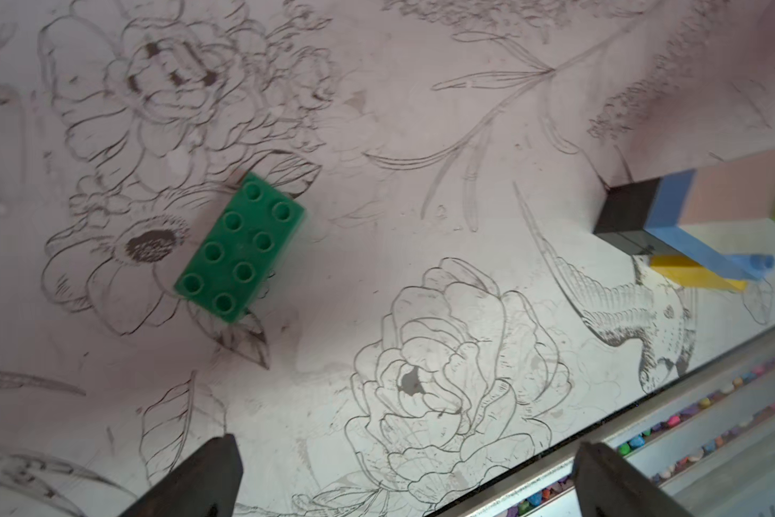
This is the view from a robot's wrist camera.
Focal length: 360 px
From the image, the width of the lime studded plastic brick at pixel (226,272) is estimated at 3cm.
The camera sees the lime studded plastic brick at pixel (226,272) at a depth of 17cm.
